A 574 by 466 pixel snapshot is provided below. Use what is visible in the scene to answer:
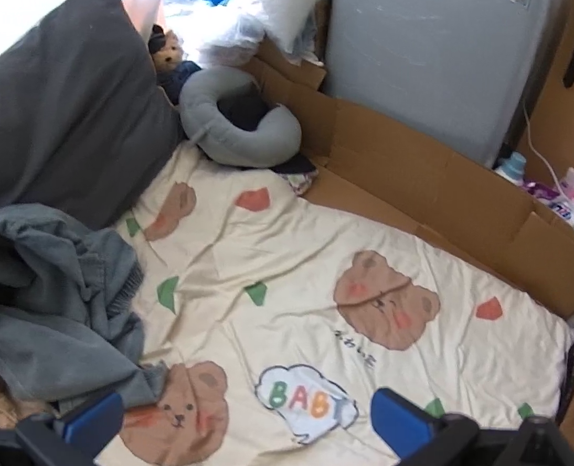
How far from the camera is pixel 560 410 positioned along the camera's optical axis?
0.575 meters

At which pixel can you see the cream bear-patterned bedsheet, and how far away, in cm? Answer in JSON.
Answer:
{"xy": [305, 400], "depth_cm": 58.7}

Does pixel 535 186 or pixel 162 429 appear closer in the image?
pixel 162 429

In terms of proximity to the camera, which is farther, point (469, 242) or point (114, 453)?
point (469, 242)

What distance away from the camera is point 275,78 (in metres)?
0.930

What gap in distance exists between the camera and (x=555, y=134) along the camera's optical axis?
859mm

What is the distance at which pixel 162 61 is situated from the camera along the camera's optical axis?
2.697 ft

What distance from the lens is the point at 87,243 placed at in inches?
24.96

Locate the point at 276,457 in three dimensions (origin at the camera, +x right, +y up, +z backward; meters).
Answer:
(-0.011, -0.334, -0.514)

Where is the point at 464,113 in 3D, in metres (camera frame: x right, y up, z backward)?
(0.394, 0.279, -0.778)

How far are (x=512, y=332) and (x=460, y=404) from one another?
0.764ft

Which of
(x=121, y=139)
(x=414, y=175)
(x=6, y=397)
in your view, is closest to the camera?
(x=6, y=397)

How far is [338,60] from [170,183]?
493 millimetres

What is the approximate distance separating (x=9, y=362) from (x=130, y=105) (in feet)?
1.790

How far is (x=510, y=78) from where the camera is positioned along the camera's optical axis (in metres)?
0.678

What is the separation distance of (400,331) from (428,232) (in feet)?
1.064

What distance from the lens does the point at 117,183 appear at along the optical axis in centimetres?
75.3

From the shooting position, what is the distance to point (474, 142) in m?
0.804
